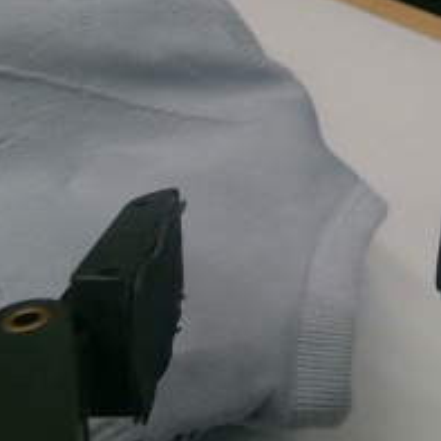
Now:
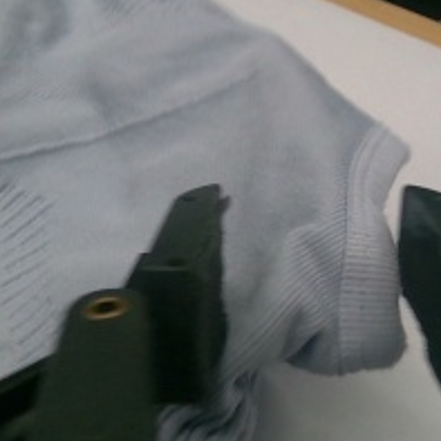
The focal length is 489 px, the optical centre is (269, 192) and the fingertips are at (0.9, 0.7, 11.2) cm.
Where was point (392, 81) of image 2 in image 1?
[412, 85]
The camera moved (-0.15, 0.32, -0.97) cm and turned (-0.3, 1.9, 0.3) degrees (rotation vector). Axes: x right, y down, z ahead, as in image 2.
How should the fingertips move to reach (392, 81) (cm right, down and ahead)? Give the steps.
Same point in image 1: (412, 85)
Lens distortion: small
Corrected for the turn = (412, 85) rotated by (0.3, -1.9, -0.3) degrees = (394, 83)
Disparity in x = 394 - 392 = 2 px, too small to triangulate
Depth by eye ≈ 32.8 cm
Right of the camera = (x - centre x) × depth / focal length = (392 - 269) × 32.8 / 489 = 8.3 cm
Down from the camera = (y - centre y) × depth / focal length = (81 - 192) × 32.8 / 489 = -7.4 cm
From the fingertips = (right, down, depth) - fingertips = (8.3, -7.4, 32.8) - (0.9, 0.7, 11.2) = (7.4, -8.1, 21.6) cm
Between the fingers? no
